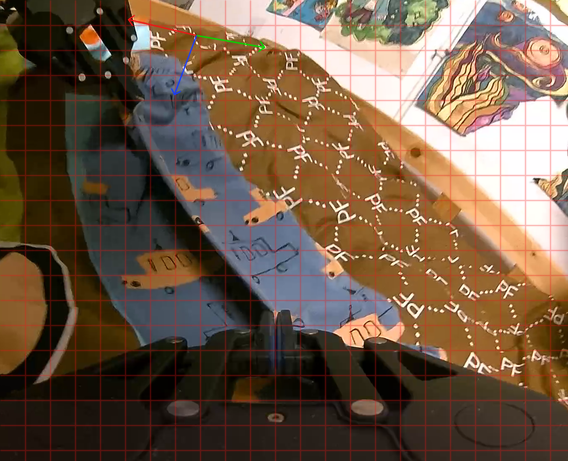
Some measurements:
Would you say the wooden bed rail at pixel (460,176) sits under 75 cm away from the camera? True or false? true
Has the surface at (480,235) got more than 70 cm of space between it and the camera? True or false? false
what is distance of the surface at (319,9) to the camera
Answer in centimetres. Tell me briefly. Close to 69.2 cm.
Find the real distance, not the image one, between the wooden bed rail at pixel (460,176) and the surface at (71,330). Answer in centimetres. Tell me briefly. Roughly 58.3 cm in a straight line.
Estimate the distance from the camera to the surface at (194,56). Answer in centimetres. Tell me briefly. Maybe 40.9 cm.
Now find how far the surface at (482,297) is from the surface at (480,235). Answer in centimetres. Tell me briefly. Best guess: 14.5 cm.
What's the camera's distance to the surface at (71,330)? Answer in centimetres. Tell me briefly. That's 15.1 cm.
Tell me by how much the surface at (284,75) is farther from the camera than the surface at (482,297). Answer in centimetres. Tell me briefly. The surface at (284,75) is 12.0 cm farther back.
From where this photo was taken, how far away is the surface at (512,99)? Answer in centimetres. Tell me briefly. Its depth is about 45.8 cm.
